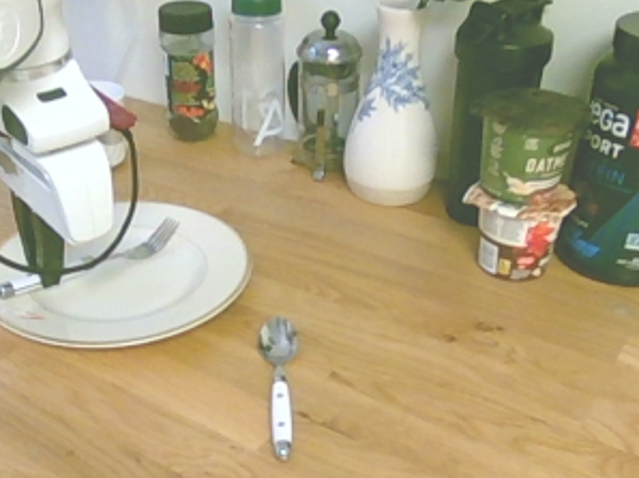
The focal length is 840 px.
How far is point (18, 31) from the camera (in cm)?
53.5
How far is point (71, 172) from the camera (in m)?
0.615
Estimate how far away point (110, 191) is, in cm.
64.1
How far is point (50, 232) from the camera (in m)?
0.724
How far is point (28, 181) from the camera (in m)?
0.666
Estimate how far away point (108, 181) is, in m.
0.636
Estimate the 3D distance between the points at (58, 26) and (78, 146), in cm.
8.6
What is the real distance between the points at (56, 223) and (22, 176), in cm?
5.4
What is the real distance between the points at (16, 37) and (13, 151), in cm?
14.9
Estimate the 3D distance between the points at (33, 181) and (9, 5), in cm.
16.2
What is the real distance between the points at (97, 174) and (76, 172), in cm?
1.7
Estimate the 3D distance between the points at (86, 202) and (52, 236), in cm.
11.1
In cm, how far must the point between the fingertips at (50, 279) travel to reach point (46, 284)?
1.3
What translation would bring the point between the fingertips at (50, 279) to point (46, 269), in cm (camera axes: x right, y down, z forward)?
0.3, -0.7, -2.6
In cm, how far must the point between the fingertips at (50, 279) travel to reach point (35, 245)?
4.9
